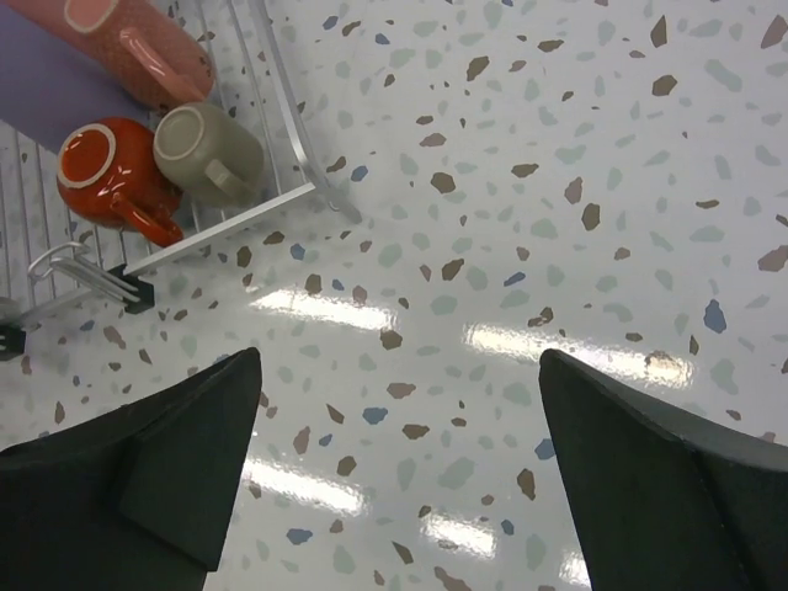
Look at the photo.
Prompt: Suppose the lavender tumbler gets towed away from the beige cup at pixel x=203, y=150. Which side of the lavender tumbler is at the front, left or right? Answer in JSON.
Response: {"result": "left"}

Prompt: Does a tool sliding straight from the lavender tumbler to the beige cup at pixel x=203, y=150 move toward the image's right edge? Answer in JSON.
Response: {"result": "yes"}

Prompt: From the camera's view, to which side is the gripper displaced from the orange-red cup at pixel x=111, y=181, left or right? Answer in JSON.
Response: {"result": "right"}

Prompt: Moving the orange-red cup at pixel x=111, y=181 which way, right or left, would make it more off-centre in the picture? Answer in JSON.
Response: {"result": "left"}

